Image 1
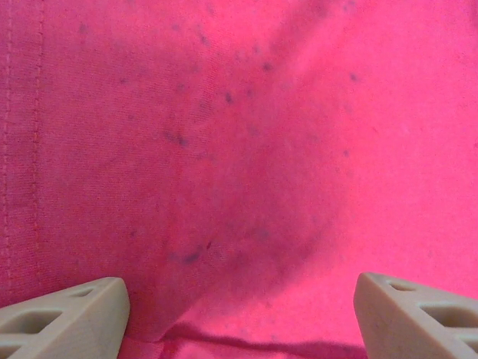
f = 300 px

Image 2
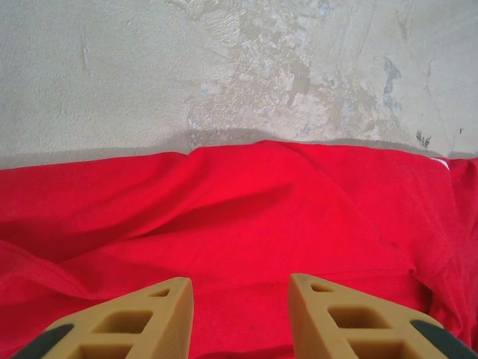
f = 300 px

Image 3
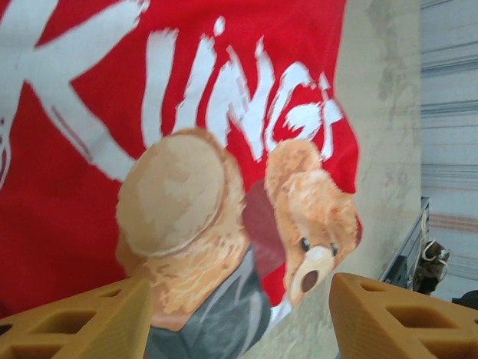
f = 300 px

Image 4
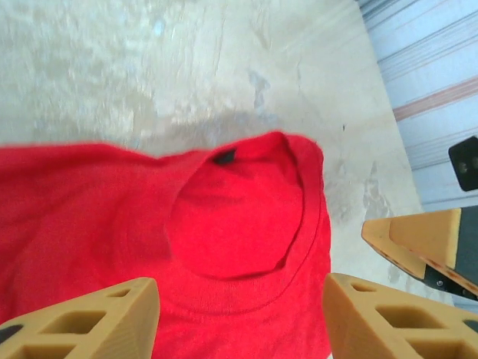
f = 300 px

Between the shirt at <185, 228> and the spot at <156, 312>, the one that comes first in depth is the spot at <156, 312>.
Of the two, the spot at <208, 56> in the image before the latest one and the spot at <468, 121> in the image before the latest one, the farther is the spot at <468, 121> in the image before the latest one.
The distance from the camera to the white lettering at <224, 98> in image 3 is 126 millimeters.
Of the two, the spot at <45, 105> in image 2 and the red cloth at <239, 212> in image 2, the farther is the red cloth at <239, 212> in image 2.
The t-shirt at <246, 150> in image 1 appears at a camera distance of 104 millimeters.
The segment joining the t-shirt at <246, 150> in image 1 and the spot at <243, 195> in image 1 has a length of 15 millimeters.
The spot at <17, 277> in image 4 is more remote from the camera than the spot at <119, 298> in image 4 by 62 millimeters.
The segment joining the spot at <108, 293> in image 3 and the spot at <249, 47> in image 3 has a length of 114 millimeters.
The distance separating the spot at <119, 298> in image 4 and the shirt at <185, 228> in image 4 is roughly 130 millimeters.
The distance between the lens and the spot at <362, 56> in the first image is 116 millimeters.
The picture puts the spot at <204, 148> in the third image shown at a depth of 120 millimeters.
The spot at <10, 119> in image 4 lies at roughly 155 millimeters from the camera.
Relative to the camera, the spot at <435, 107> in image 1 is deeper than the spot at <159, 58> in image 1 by 39 millimeters.
